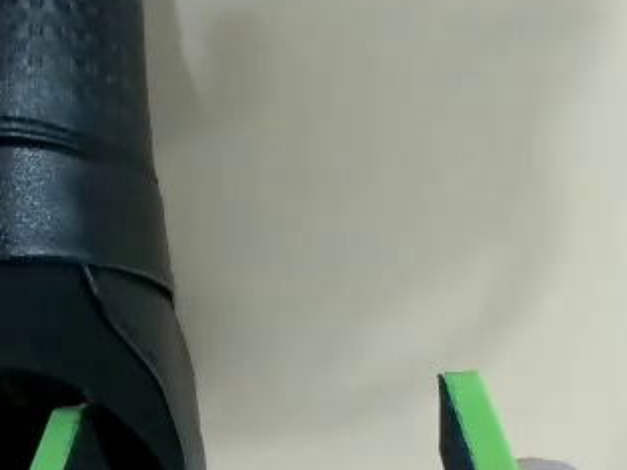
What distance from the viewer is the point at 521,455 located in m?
0.283

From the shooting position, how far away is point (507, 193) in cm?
22.6

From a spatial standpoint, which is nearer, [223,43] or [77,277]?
[77,277]

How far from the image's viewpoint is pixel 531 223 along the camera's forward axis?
23.2 centimetres

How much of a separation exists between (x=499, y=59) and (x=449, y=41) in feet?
0.055

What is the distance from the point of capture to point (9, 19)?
0.408ft

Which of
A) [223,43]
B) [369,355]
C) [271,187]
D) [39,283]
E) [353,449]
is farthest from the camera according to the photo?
[353,449]

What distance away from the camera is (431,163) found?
21.8 cm

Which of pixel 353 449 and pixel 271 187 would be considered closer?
pixel 271 187

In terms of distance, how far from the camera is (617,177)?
0.228 meters

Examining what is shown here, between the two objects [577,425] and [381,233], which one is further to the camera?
[577,425]

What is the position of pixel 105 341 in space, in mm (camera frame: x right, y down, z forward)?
(-38, 20, 128)

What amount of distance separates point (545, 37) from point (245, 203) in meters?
0.103

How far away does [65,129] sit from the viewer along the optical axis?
13.0 centimetres

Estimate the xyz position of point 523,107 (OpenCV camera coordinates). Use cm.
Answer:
(6.4, -3.8, 21.3)

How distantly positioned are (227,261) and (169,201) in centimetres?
2.7

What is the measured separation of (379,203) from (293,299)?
0.139ft

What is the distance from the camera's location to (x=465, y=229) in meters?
0.230

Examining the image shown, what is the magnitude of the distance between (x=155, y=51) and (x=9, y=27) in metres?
0.070

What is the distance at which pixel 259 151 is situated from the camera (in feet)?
0.687

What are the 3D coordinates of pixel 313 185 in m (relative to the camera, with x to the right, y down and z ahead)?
(0.000, -0.015, 0.217)

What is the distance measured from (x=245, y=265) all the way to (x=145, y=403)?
0.095m

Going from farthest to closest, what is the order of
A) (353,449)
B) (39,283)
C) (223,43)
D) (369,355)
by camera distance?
(353,449)
(369,355)
(223,43)
(39,283)
